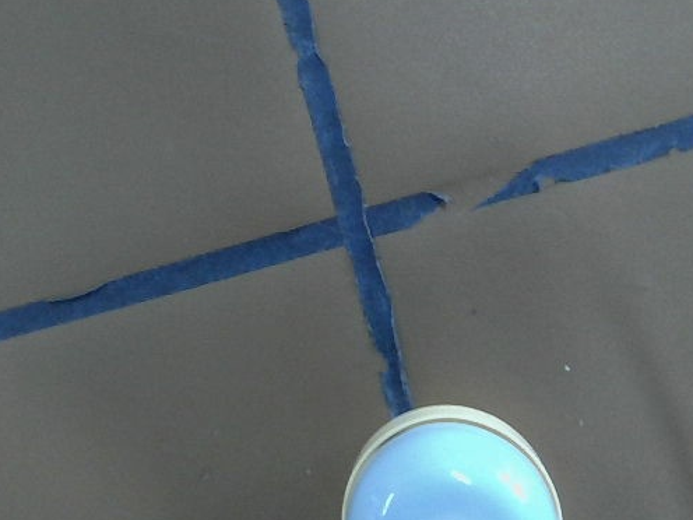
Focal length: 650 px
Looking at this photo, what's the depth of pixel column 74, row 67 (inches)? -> Approximately 8.9in
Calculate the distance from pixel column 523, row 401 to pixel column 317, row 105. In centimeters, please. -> Approximately 11.5cm
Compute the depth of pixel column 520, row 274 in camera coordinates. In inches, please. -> Approximately 7.9in
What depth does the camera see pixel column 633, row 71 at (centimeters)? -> Approximately 19.9cm
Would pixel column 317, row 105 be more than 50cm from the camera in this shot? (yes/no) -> No
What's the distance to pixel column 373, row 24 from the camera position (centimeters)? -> Approximately 21.1cm
